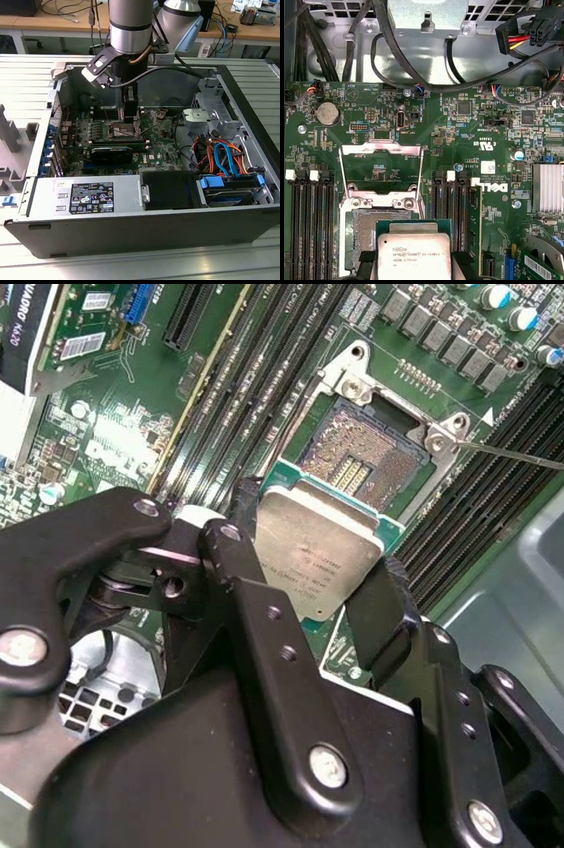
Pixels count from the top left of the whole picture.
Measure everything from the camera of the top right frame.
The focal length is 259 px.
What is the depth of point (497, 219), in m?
0.231
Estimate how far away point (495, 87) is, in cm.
21.5
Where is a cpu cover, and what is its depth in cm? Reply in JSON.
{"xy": [379, 146], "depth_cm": 22.9}
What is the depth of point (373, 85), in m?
0.234
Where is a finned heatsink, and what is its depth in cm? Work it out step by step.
Position in the image: (560, 186)
Endpoints: (561, 165), (561, 211)
Apparent size = 211 − 165 = 46 px
Physical size ≈ 4.0 cm
Depth = focal length × physical size ÷ apparent size = 259 × 4.0 ÷ 46 = 22.5 cm
